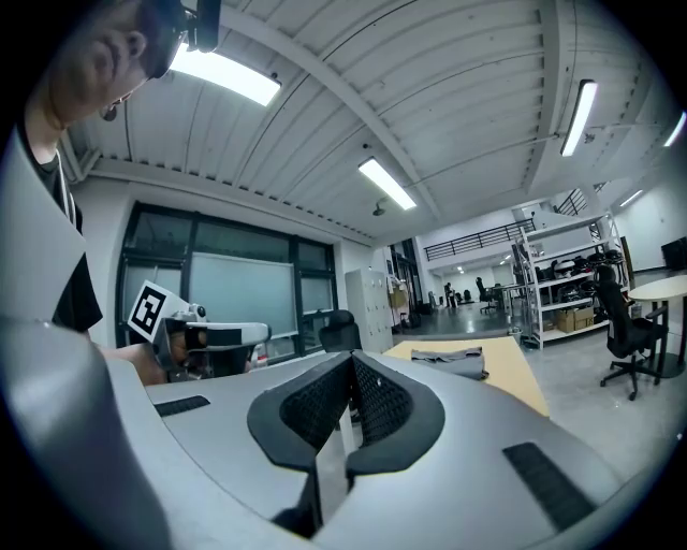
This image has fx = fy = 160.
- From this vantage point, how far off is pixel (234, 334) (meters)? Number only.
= 0.16
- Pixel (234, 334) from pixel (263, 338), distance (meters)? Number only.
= 0.04
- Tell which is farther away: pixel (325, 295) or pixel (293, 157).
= pixel (325, 295)
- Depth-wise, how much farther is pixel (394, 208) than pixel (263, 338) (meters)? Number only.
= 2.81
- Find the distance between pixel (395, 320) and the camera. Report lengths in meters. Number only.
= 4.54
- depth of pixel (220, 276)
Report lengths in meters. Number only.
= 2.00
